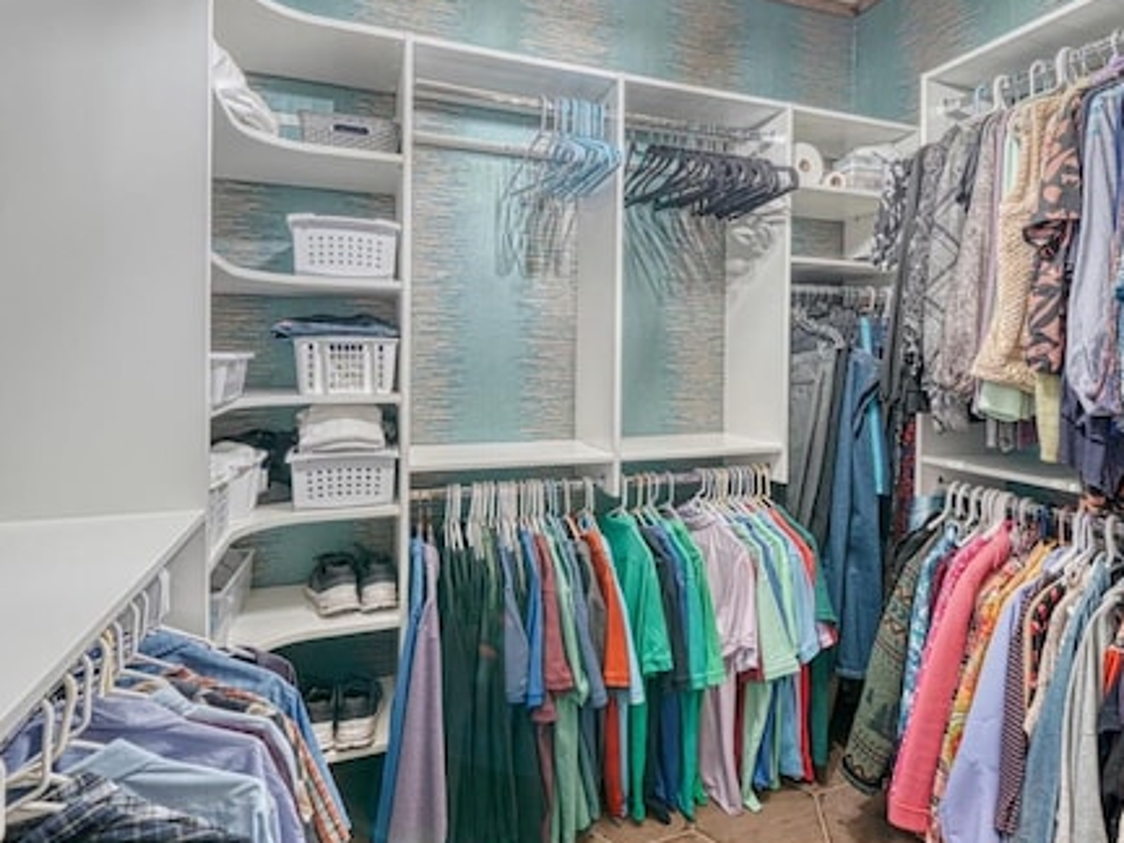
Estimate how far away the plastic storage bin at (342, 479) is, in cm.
172.3
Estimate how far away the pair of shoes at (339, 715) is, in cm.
177.7
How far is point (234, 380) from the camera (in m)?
1.484
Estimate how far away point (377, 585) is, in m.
1.783
